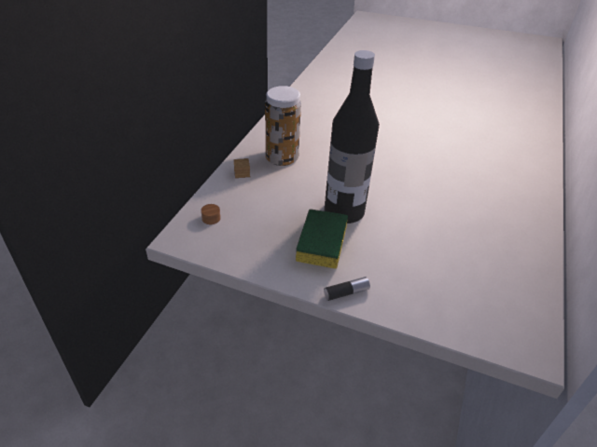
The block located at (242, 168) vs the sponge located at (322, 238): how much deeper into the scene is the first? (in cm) 15.6cm.
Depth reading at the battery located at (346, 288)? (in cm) 77.2cm.
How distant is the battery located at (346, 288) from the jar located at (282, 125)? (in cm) 37.1cm.
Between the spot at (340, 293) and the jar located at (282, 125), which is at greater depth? The jar located at (282, 125).
